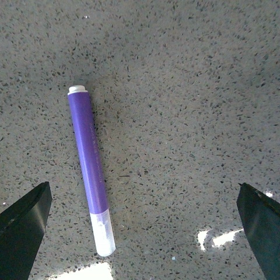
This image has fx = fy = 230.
- What's the distance from my viewpoint to the purple pen at (89, 163)?
[A] 17.1 centimeters
[B] 24.3 centimeters
[C] 12.0 centimeters
- A
- You're trying to reach the purple pen at (89, 163). Move left or right?
[A] right
[B] left
- B
